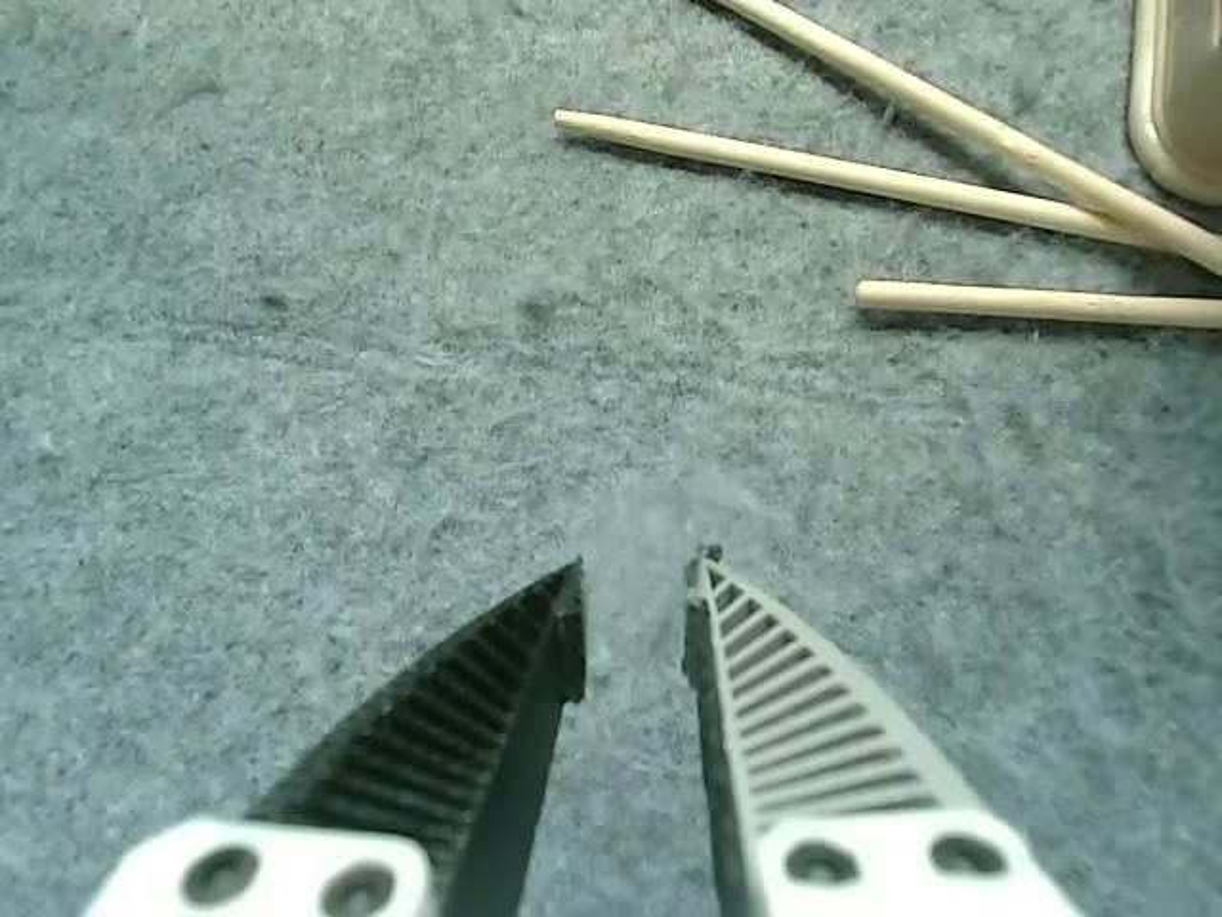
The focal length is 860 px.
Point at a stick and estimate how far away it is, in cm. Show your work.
Position in the image: (905, 186)
Opposite edges: (553, 118), (1127, 230)
Size in the image = sqrt((1127 - 553)**2 + (230 - 118)**2) = 585 px
Physical size ~ 12.4 cm
Depth = focal length * physical size / size in the image = 860 * 12.4 / 585 = 18.2 cm
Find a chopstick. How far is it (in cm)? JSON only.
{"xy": [875, 295], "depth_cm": 17.7}
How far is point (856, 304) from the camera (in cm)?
18.2
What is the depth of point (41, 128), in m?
0.220
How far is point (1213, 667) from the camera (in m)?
0.156
